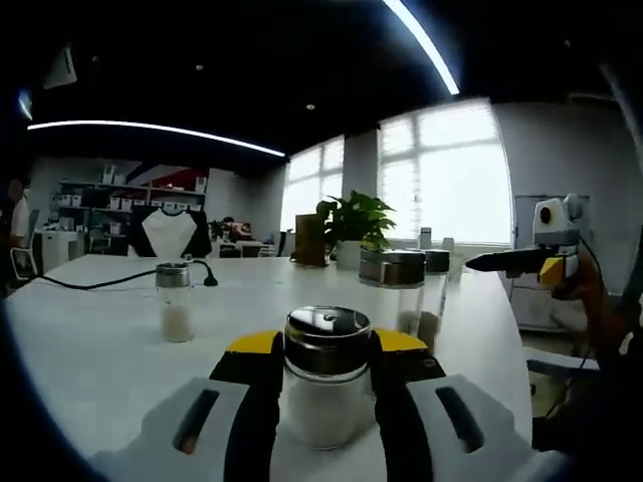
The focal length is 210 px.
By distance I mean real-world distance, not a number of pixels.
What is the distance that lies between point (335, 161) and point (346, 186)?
591 mm

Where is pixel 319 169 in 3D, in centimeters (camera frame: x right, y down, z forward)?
(-15.5, -127.3, 370.8)

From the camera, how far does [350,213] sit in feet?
3.076

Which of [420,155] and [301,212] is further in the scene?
[301,212]

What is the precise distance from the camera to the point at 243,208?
5.081m

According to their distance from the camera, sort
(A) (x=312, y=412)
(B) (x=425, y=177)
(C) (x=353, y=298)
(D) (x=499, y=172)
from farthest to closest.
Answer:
(B) (x=425, y=177) > (D) (x=499, y=172) > (C) (x=353, y=298) > (A) (x=312, y=412)

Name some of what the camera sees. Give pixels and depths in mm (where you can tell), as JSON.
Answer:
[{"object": "seasoning bottle", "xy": [326, 387]}, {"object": "potted plant", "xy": [353, 227], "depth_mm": 928}, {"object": "white table", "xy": [100, 351]}, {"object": "small shaker", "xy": [174, 303], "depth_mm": 184}]

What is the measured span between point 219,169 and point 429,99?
473.2 centimetres

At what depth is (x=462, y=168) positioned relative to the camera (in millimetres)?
1983

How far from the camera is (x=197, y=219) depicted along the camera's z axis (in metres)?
0.990

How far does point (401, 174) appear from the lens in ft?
8.487

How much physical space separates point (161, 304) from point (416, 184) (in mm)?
2701

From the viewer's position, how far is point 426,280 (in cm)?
19.8

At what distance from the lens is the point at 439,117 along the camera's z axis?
2127 mm

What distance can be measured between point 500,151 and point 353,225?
2.119 metres

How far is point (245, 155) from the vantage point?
450.2cm

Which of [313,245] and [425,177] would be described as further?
[425,177]

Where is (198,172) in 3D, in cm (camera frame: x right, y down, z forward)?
(-313.4, -162.3, 425.7)
